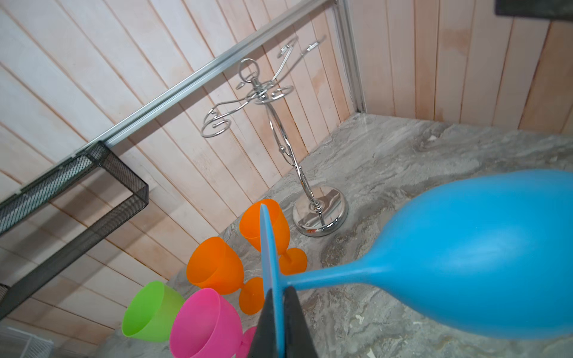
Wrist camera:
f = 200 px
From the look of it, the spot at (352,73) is 29 inches from the camera.
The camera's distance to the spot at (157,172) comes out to 21 inches.
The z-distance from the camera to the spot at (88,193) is 19 inches.
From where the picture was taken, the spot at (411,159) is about 20 inches away.
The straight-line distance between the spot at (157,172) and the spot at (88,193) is 6 inches.
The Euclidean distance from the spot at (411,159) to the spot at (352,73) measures 16 inches.
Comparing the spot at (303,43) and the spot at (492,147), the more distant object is the spot at (303,43).
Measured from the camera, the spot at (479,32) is 18 inches away.
